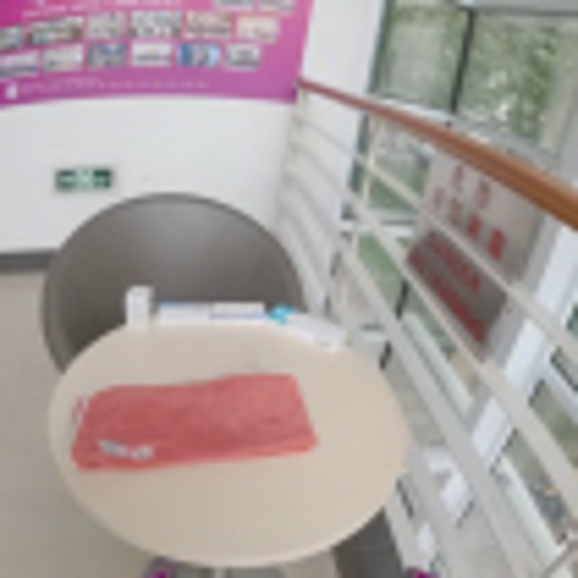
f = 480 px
Estimate the camera's range to the small round white table @ column 123, row 498. I need it in m. Return JSON.
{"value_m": 0.57}

Give a pixel on a pink-red towel, and its distance along the optical axis in m. Return JSON.
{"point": [206, 426], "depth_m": 0.68}

Quick one: depth of point column 118, row 173 (m)? Return JSON.
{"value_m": 2.56}

